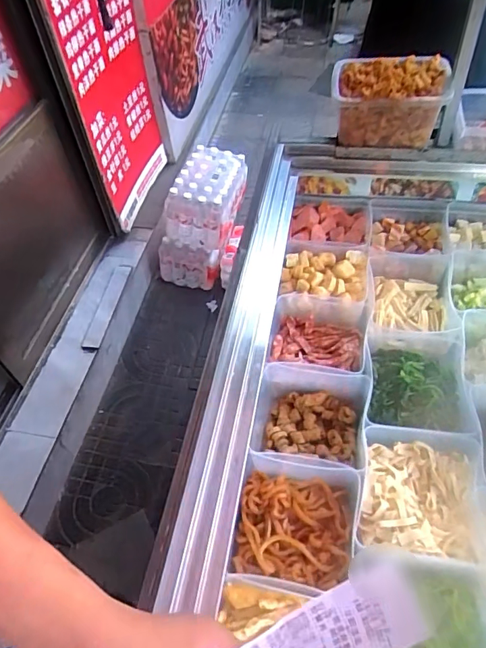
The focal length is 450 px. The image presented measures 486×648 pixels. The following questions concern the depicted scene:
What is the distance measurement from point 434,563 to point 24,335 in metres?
1.333

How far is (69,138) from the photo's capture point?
4.781 feet

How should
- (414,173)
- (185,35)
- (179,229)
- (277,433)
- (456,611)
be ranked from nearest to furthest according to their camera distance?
(456,611) → (277,433) → (414,173) → (179,229) → (185,35)

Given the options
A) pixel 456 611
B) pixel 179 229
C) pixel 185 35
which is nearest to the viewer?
pixel 456 611

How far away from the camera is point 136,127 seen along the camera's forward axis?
170.9cm

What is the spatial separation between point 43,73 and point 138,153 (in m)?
0.475

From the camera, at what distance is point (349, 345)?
31.07 inches

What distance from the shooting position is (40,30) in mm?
1157

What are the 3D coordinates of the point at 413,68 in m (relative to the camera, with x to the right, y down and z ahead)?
(0.295, -0.443, 0.776)

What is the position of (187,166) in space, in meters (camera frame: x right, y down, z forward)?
(-0.200, -0.567, 1.611)

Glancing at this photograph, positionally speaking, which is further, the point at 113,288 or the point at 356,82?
the point at 113,288

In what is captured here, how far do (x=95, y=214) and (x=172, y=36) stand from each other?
0.765m

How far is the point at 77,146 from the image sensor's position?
146.8 centimetres

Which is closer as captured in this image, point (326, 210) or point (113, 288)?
point (326, 210)

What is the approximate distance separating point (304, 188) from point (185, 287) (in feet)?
2.685

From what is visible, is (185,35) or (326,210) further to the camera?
(185,35)

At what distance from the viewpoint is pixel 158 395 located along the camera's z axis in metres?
1.580

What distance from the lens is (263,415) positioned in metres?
0.863

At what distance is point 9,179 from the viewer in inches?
59.89

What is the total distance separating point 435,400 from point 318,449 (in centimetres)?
21.1

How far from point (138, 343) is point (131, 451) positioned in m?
0.446

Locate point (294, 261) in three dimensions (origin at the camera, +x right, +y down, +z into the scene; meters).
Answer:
(0.104, -0.125, 0.899)

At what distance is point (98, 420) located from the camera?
153.4cm
